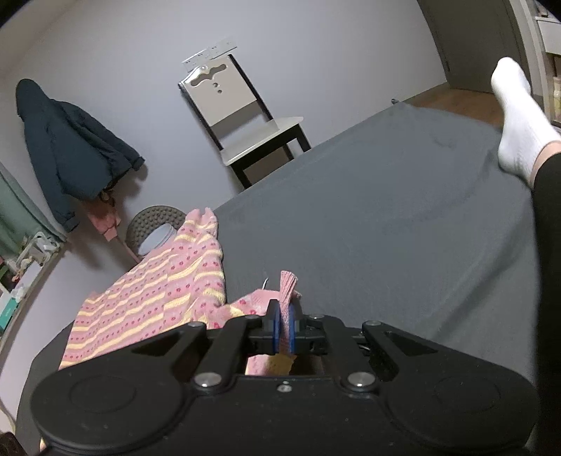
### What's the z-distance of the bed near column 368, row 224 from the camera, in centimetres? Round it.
Approximately 30 cm.

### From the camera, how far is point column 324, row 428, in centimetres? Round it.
That's 5 cm.

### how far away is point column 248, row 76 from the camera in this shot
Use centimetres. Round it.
The depth is 133 cm.

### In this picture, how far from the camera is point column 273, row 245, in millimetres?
The camera is 353 mm from point column 273, row 245.

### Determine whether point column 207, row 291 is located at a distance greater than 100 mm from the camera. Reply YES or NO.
YES

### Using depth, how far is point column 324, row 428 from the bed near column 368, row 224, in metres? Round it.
About 0.27 m apart.

